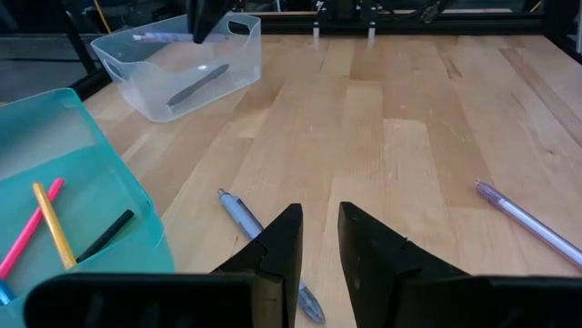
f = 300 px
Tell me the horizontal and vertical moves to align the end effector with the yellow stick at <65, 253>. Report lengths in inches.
7.0 inches left and 3.0 inches down
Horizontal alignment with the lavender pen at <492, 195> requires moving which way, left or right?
Right
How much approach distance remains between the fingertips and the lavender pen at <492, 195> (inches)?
4.8 inches
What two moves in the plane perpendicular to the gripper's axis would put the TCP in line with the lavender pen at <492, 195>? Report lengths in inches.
6.0 inches right and 1.9 inches down
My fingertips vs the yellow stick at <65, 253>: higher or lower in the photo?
Higher
